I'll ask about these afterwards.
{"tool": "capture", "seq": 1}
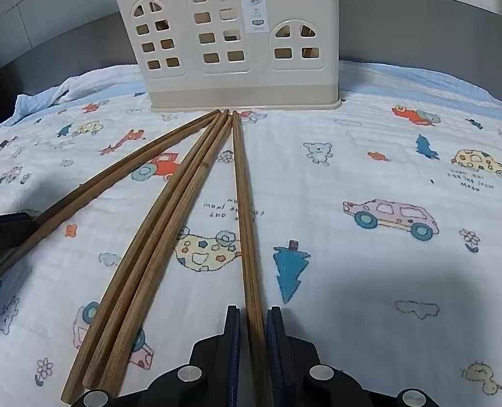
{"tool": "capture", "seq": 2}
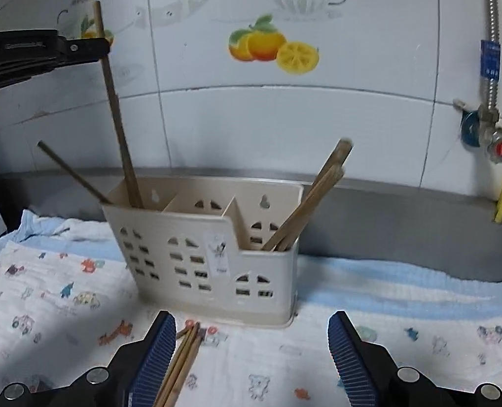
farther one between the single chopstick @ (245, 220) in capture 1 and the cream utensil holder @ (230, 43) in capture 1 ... cream utensil holder
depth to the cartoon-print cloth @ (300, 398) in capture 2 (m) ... 0.231
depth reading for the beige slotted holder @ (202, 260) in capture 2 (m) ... 0.272
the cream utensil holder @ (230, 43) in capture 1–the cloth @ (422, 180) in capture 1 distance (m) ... 0.182
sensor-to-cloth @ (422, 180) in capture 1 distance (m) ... 0.177
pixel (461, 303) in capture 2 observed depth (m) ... 0.301
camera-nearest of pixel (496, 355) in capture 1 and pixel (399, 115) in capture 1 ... pixel (496, 355) in capture 1
